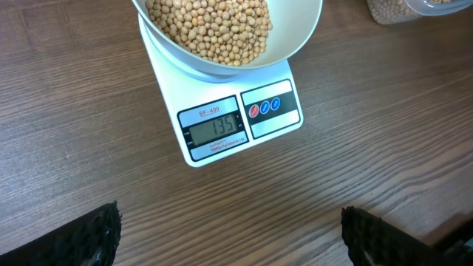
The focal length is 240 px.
1. I'm trying to aim at the white bowl at pixel [294, 14] — tell me the sideways and up/down shift.
Needs 5.6 cm right and 7.4 cm up to point at the white bowl at pixel [294, 14].
2. Which way, and how far, should the hand shift sideways to be centered on the scale at pixel [232, 111]?
Something like 0.5 cm left.
3. How far off is the white bowl at pixel [294, 14] from whoever took this picture?
I'd say 23.3 cm.
